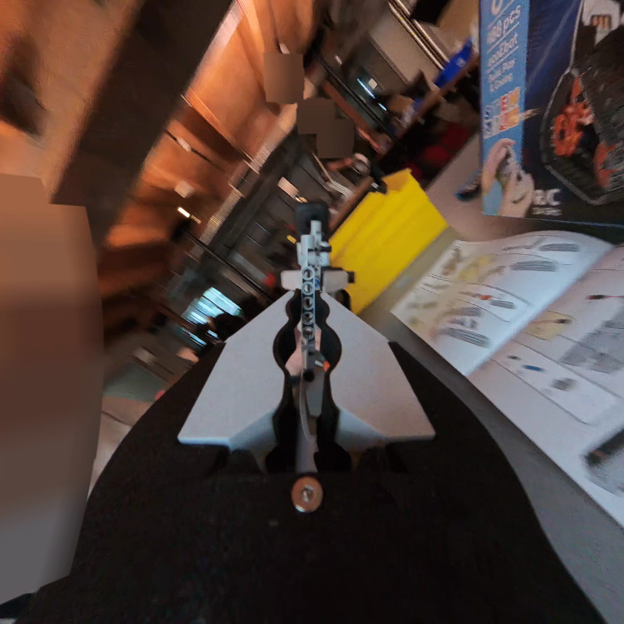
(1) Let me know the depth of point (449, 436).
Solution: 6.4 cm
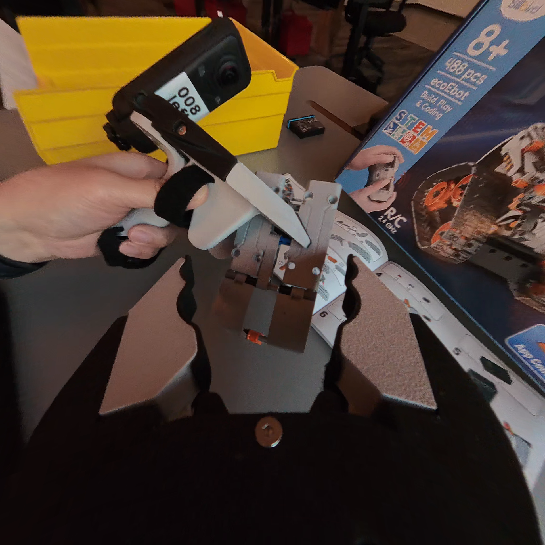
(2) Let me know the depth of point (40, 414).
Solution: 15.7 cm
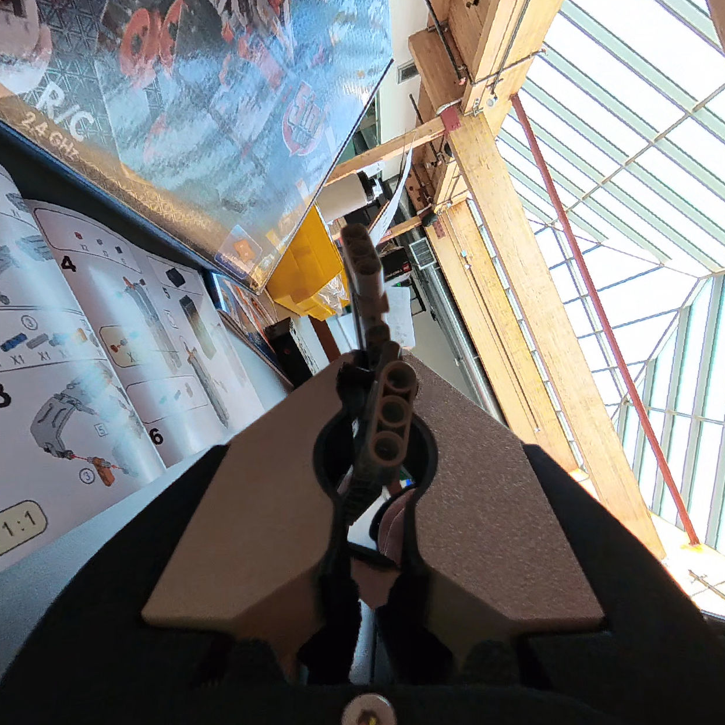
(3) Let me know the depth of point (70, 490).
Solution: 13.8 cm
